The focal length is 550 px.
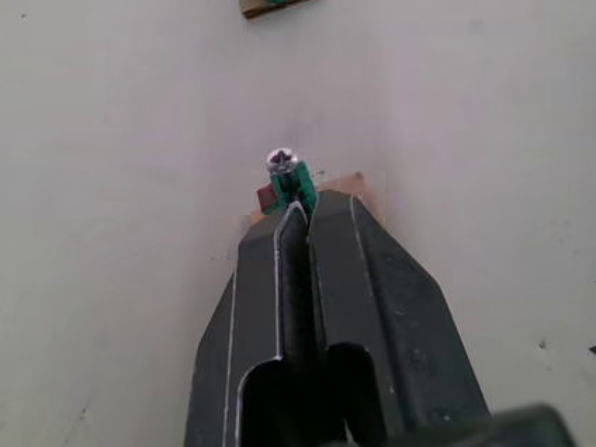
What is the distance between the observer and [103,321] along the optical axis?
0.11 metres

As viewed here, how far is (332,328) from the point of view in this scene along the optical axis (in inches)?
2.61

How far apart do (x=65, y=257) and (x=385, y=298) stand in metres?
0.08

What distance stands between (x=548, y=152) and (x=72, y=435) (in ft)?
0.38

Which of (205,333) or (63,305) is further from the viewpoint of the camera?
(63,305)

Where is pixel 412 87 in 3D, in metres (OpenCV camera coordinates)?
(0.028, -0.034, 0.136)

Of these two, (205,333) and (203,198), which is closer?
(205,333)

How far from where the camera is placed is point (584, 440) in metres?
0.10

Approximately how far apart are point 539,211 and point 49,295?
0.10m

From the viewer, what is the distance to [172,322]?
112mm

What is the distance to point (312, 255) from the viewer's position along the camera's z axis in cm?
8.4

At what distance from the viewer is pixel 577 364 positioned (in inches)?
4.03

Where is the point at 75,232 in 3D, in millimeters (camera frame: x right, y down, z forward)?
(-51, 2, 124)

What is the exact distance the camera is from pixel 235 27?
15.1 centimetres

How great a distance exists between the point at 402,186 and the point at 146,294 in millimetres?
59

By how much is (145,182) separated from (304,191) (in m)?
0.04

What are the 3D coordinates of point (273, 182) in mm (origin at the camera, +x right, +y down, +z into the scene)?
(-5, -8, 110)

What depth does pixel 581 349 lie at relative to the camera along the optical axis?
0.340ft

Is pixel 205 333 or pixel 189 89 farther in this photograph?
pixel 189 89

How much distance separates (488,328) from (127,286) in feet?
0.24

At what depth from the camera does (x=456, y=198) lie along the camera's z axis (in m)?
0.12
